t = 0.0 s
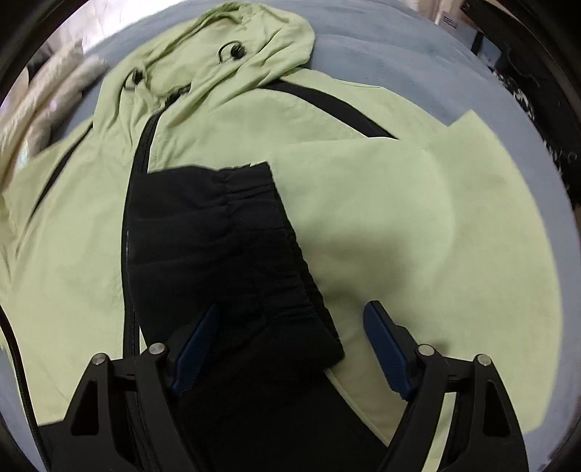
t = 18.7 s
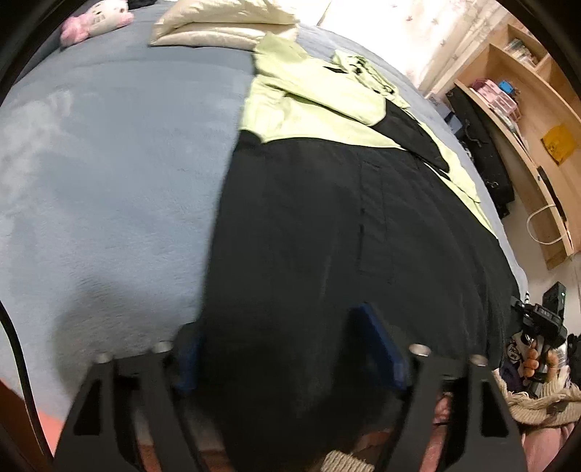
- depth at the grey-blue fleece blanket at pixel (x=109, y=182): 108 mm.
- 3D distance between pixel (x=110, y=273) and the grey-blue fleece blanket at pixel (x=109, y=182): 66 mm.
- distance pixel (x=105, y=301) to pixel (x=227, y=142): 146 mm.
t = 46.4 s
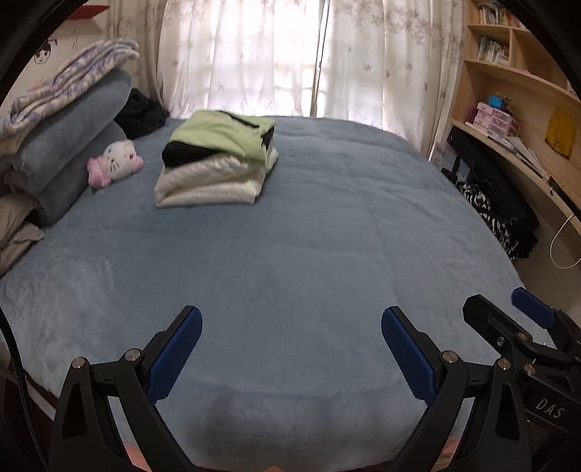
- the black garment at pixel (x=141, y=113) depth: 925 mm.
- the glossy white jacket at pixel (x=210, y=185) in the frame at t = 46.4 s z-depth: 510 mm.
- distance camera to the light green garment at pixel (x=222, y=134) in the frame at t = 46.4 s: 503 mm.
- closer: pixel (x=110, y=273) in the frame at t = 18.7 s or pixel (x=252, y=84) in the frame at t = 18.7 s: Pixel (x=110, y=273) in the frame at t = 18.7 s.
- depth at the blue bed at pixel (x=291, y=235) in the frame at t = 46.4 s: 470 mm.
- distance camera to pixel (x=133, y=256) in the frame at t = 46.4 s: 388 mm.
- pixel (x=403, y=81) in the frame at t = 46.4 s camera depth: 951 mm.
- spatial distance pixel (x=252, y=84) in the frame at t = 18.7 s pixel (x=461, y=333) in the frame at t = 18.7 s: 364 mm.
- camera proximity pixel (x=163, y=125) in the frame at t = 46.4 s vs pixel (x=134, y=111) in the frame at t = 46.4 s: Pixel (x=134, y=111) in the frame at t = 46.4 s.
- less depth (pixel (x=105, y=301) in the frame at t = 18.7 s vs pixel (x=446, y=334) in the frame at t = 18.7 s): Pixel (x=105, y=301) in the frame at t = 18.7 s.
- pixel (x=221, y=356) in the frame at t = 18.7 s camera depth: 93 mm.
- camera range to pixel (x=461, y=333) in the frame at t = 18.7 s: 158 mm.
